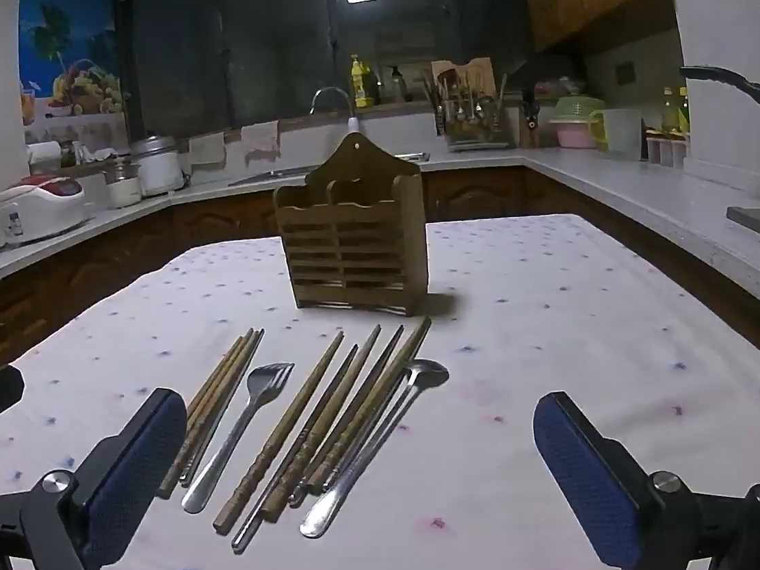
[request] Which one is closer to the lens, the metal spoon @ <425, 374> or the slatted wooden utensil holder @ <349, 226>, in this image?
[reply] the metal spoon
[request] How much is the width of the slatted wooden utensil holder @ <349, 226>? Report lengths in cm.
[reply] 15.6 cm
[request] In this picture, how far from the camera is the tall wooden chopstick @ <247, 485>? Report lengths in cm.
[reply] 21.8 cm
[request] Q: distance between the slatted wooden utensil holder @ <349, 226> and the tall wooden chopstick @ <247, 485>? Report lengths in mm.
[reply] 268 mm
